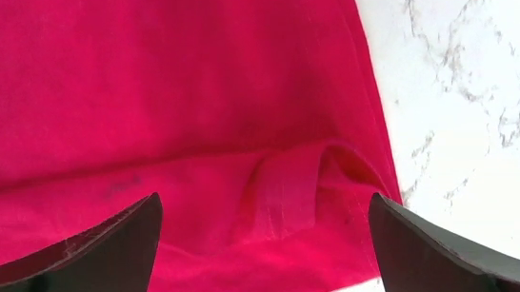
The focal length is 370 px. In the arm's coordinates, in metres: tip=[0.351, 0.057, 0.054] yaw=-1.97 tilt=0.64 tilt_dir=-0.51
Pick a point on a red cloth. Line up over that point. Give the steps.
Red cloth: pixel (187, 63)
Where the gripper would land: (259, 184)
Offset right in the picture ≈ -0.031 m
Offset up in the picture ≈ 0.056 m
Picture right, in the arm's axes = (cos(yaw), sin(yaw)) = (cos(-1.97), sin(-1.97)) = (-0.389, -0.921)
Picture up, in the arm's axes = (-sin(yaw), cos(yaw)) = (0.921, -0.389)
Move = offset right × picture right + offset up × picture up = -0.031 × (-0.389, -0.921) + 0.056 × (0.921, -0.389) = (0.064, 0.007) m
New position = tip + move = (0.351, 0.057) + (0.064, 0.007) = (0.415, 0.064) m
Distance to move = √(0.064² + 0.007²) = 0.064 m
Already lined up (within 0.02 m)? 0.064 ≥ 0.02, so no
